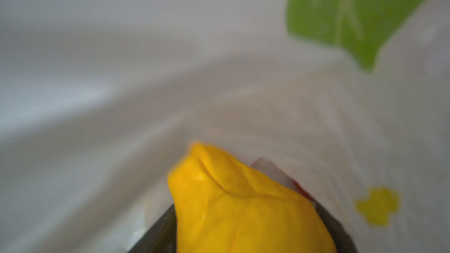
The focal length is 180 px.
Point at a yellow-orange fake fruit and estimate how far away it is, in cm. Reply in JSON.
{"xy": [218, 179], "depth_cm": 6.9}
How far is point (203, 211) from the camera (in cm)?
6.6
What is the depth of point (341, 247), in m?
0.062
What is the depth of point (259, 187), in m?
0.069
